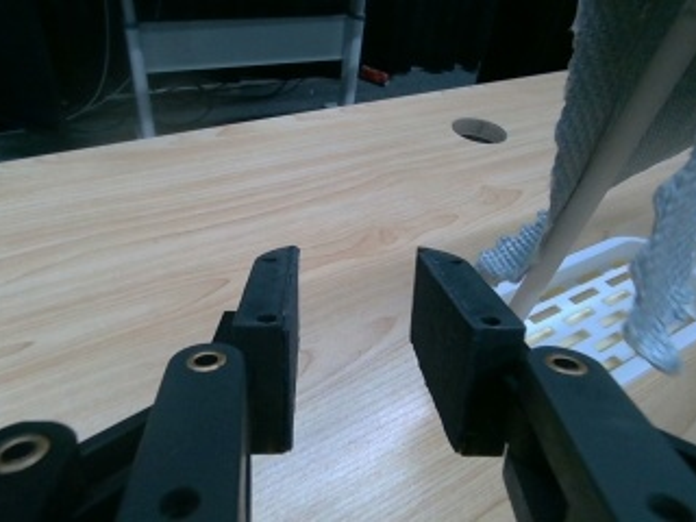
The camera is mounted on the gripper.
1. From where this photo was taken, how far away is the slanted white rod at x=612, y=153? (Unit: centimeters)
13.3
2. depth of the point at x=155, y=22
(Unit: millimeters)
1329
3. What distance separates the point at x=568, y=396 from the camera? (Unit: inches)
2.5
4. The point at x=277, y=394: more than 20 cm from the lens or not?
Nope.
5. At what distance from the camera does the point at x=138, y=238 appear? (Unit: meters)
0.272
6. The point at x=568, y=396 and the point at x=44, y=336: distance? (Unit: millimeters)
228
